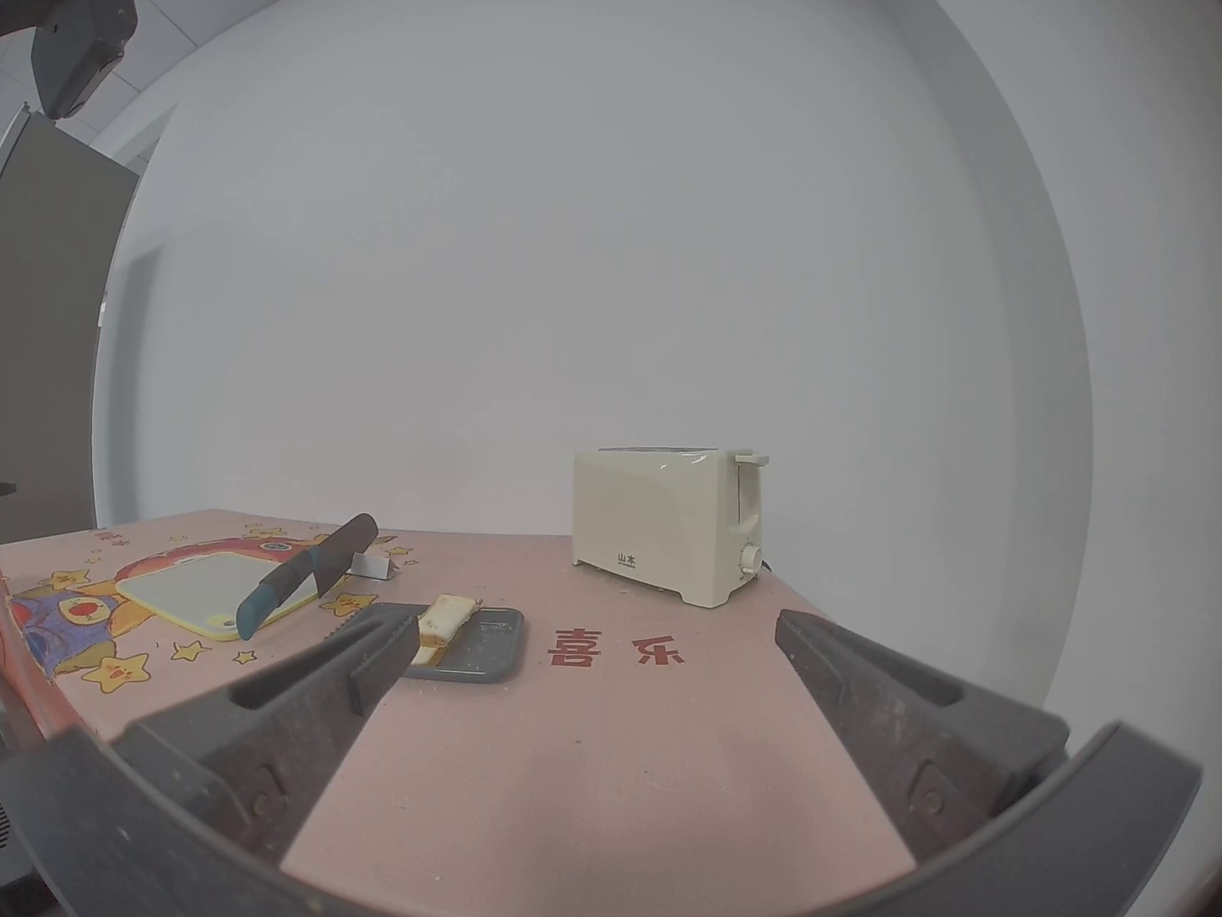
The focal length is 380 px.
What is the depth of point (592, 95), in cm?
67.4
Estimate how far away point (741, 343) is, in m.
0.66
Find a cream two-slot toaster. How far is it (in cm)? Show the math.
Location: (656, 517)
Edge pixels: (664, 588), (671, 448)
Span in the image = sqrt((671 - 664)^2 + (588 - 448)^2) = 140 px
Real span: about 15.3 cm
Distance = focal length * real span / span in the image = 380 * 15.3 / 140 = 41.5 cm
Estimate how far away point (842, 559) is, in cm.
65.3
